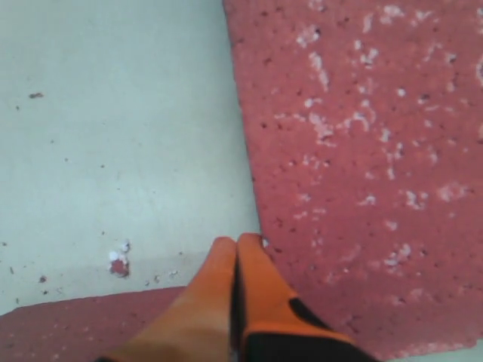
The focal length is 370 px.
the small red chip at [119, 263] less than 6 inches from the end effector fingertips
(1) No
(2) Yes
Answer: (2) Yes
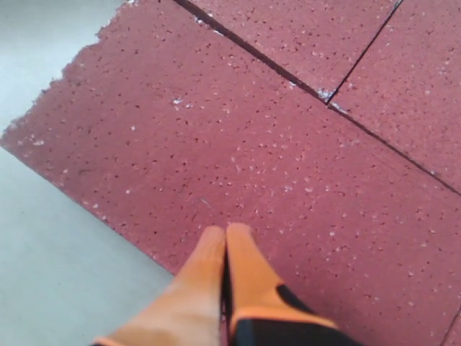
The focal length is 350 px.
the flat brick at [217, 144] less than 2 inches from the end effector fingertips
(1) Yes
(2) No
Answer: (2) No
